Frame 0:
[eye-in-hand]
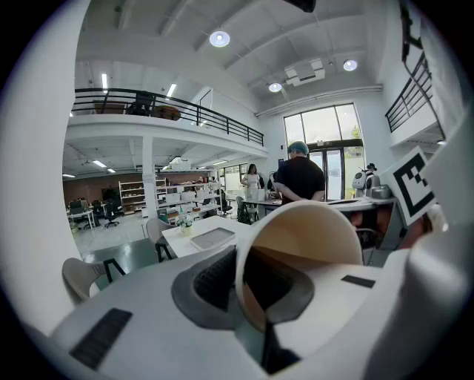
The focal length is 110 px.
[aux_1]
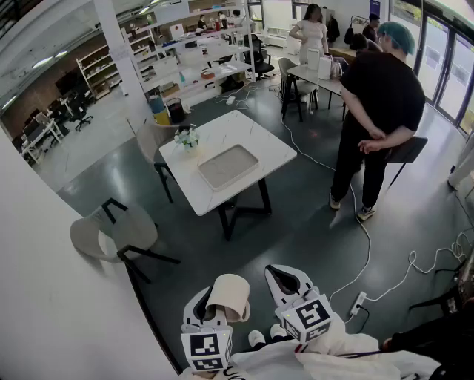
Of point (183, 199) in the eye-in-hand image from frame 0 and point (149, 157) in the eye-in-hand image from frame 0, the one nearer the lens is point (149, 157) in the eye-in-hand image from frame 0.
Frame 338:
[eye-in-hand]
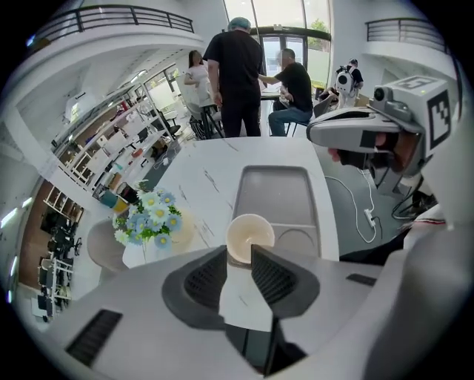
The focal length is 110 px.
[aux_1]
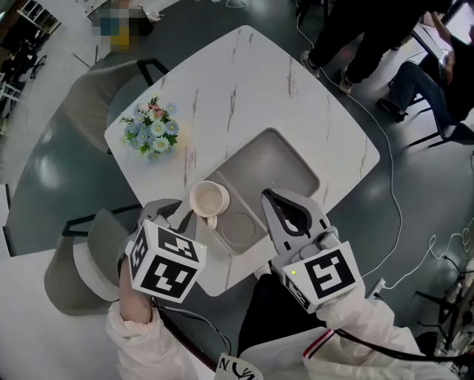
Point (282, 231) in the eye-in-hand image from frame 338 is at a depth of 0.26 m.
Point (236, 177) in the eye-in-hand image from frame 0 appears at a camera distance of 7.58 m.
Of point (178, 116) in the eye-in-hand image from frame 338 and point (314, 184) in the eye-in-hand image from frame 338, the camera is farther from point (178, 116) in the eye-in-hand image from frame 338.
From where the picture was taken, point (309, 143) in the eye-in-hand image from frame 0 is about 4.52 m away.
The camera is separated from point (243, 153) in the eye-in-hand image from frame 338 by 0.48 m.
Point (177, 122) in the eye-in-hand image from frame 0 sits 2.38 m from the camera.
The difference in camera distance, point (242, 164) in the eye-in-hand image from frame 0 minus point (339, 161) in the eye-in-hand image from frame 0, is 3.29 m.
